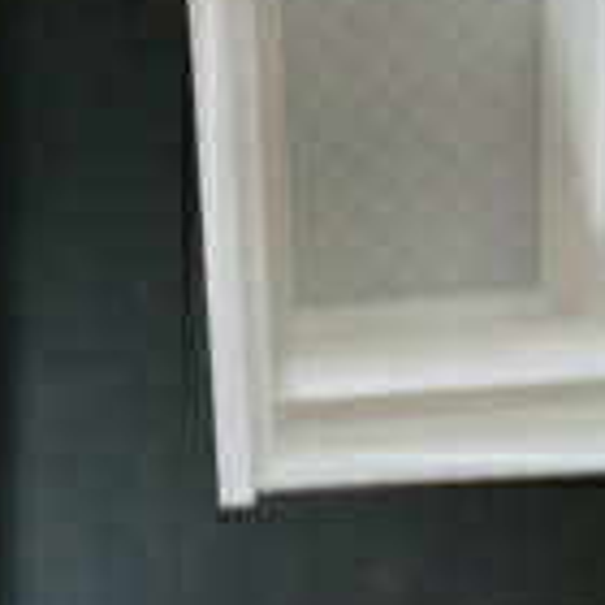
- Give me the depth of the spot at <92, 334>. Roughly is fine. Reply in plain English.
- It's about 185 millimeters away.
- Distance of the spot at <326, 503> from the lens? Roughly is fine. Reply in plain English.
- The camera is 188 millimeters from the spot at <326, 503>.
- Work out how far the spot at <166, 468> is from the camera's viewpoint. Roughly is fine. Reply in plain English.
- Maybe 190 millimeters.
- How far does the spot at <235, 291> lie from the point of view of this shot? Roughly is fine. Reply in plain English.
- 120 millimeters, roughly.
